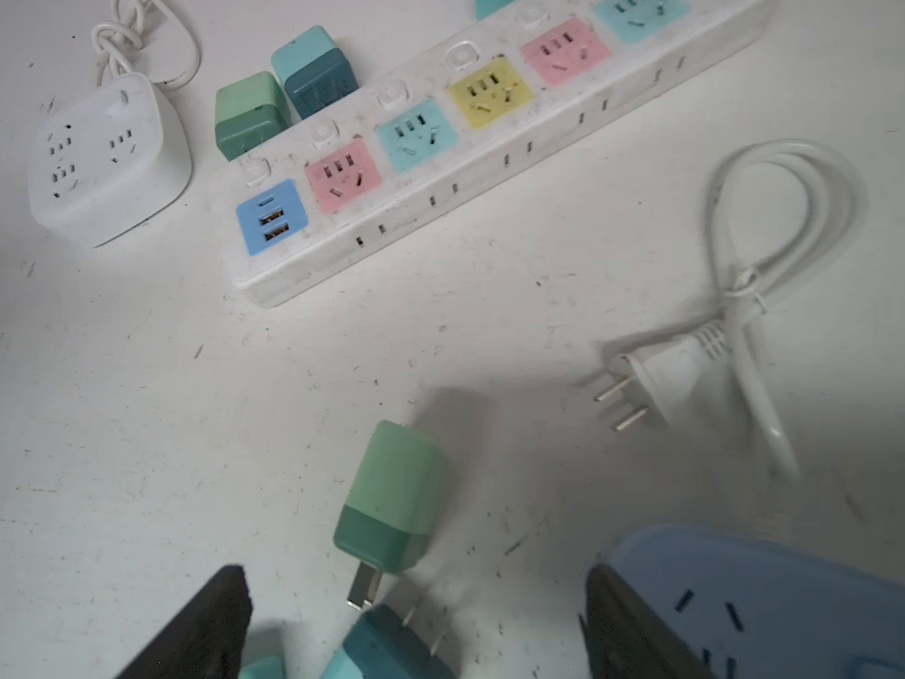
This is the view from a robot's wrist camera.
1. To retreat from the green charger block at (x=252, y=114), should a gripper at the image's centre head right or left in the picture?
right
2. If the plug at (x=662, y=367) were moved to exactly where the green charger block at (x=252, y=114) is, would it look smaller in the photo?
yes
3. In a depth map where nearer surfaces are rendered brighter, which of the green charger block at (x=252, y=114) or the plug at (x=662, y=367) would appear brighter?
the plug
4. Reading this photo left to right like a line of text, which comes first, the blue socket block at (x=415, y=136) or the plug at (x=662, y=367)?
the blue socket block
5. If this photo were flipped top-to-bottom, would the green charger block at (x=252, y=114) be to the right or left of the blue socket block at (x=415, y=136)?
left
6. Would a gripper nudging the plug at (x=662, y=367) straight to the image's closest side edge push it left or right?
right
